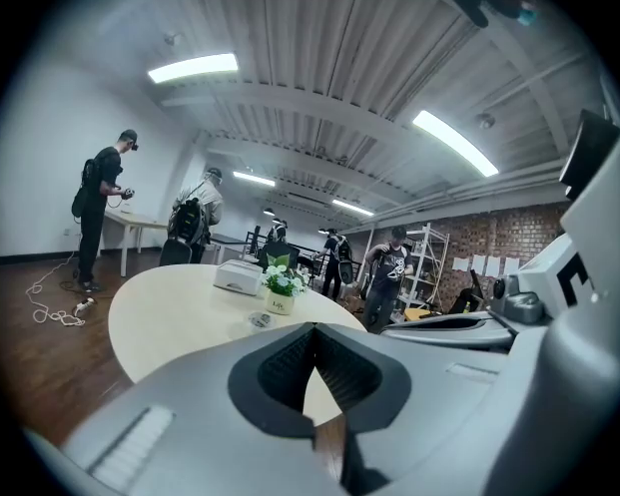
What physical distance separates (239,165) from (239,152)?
1384 millimetres

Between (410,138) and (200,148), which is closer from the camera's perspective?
(410,138)

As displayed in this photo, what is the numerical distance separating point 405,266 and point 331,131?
237.3cm

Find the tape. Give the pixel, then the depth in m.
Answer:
(261,317), 0.417 m

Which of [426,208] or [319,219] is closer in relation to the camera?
[426,208]

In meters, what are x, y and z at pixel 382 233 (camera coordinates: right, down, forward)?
(2.341, -0.486, 4.541)

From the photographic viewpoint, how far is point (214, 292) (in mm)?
530

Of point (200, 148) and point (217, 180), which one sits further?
point (200, 148)

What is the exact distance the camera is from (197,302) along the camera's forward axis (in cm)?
41.7

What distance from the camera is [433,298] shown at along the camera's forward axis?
2.20m

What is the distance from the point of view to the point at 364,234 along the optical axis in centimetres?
501.1

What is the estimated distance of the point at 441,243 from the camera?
2.35m

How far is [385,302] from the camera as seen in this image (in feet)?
5.36

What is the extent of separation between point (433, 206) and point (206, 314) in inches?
151.83

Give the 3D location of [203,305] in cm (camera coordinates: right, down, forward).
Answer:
(-35.1, 19.0, 41.7)

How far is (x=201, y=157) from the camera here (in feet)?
9.22

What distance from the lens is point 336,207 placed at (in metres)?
4.92

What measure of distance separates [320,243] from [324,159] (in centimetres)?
277.2
